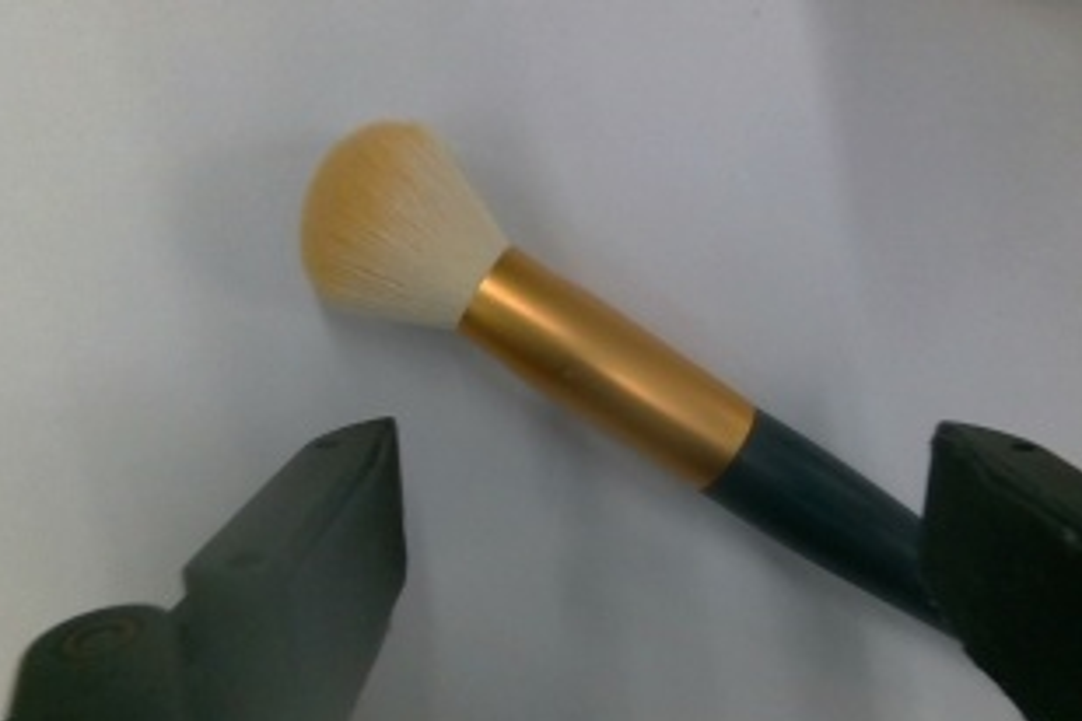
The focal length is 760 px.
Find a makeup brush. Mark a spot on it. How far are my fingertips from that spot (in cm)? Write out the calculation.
Where the fingertips would meet: at (654, 463), depth ≈ 11.2 cm
Makeup brush: at (411, 260), depth ≈ 10.6 cm
Ahead = object depth − fingertip depth = 10.6 − 11.2 = -0.6 cm
Right of the fingertips ≈ -3.4 cm
Down from the fingertips ≈ -2.9 cm
Straight-line distance = √(ahead² + right² + down²) = √((-0.6)² + (-3.4)² + (-2.9)²) = 4.5 cm
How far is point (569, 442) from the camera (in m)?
0.131
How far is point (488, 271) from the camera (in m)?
0.109
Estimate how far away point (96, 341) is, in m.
0.130
